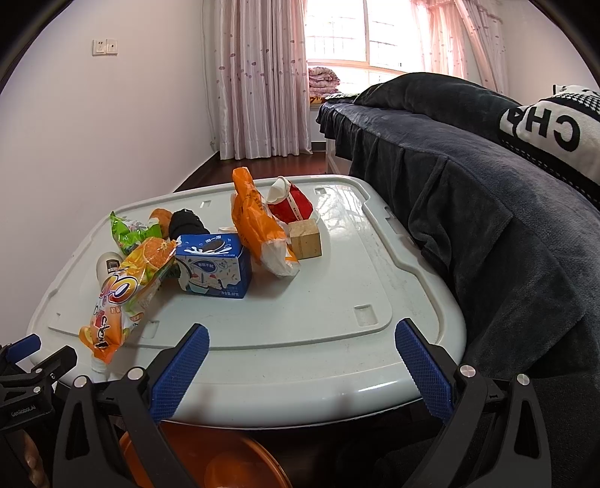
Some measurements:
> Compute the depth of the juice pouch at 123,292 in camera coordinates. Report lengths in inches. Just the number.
6.4
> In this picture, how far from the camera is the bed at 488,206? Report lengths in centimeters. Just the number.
16.9
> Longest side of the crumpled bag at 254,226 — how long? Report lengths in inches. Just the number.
4.2
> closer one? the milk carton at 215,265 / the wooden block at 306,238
milk carton
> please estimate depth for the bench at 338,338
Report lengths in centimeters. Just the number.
20.1
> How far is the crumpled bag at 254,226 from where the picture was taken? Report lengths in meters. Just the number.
0.211
